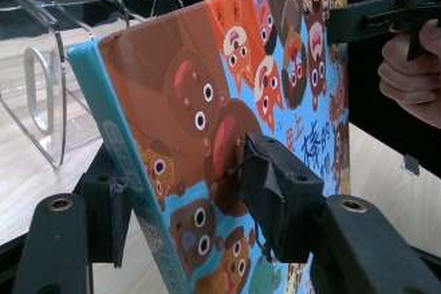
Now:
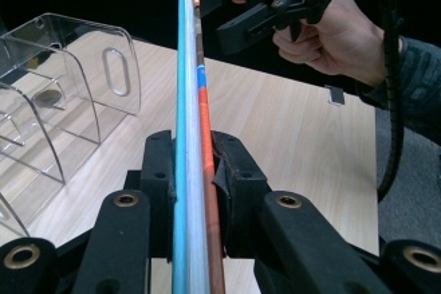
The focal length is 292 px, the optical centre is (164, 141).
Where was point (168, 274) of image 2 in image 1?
hidden
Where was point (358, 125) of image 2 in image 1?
[431, 201]
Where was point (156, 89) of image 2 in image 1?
hidden
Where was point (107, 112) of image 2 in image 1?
hidden
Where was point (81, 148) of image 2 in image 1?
hidden
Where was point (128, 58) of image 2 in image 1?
hidden
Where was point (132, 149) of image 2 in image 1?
hidden
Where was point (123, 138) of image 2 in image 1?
hidden
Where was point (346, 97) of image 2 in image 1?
[421, 169]
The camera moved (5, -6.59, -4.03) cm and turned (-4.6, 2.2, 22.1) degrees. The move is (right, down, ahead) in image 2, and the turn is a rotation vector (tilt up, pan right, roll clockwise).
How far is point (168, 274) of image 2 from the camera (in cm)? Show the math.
Match in image 1: hidden, so can't triangulate
Estimated depth ≈ 29.7 cm
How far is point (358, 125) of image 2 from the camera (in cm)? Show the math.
Match in image 1: (431, 201)
Lens distortion: small
Corrected for the turn = (431, 201) rotated by (4.6, -2.2, -22.1) degrees = (410, 77)
Shift in x = 410 − 358 = 52 px
Pixels from centre = 410 − 164 = 246 px
Depth = (focal length × move right − pixels from centre × move ahead) / shift = (292 × 5 − 246 × (-4.03)) / 52 = (1460 − (-991.38)) / 52 = 2451.38 / 52 = 47.1 cm
